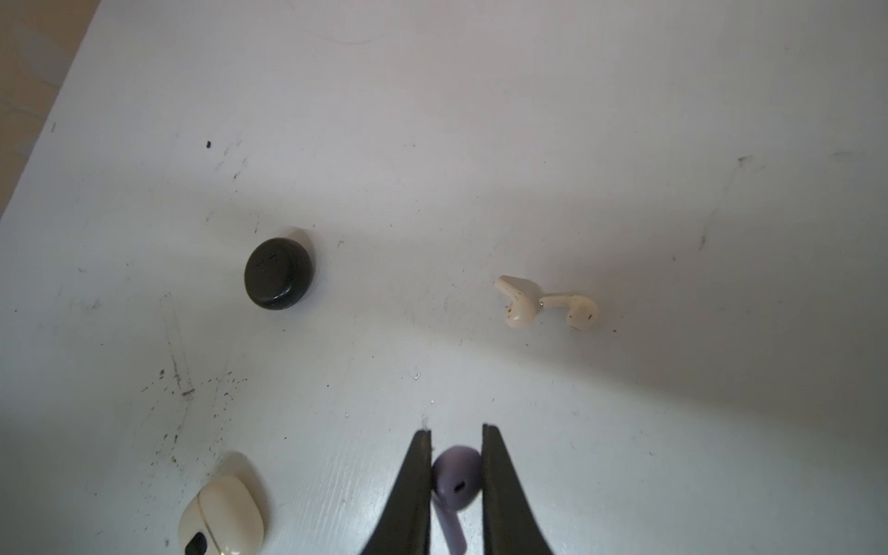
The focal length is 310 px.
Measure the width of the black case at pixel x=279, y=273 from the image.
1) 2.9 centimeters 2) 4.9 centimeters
2
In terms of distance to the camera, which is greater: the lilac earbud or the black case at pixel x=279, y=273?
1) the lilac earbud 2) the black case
2
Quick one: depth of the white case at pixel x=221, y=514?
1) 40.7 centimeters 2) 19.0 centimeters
2
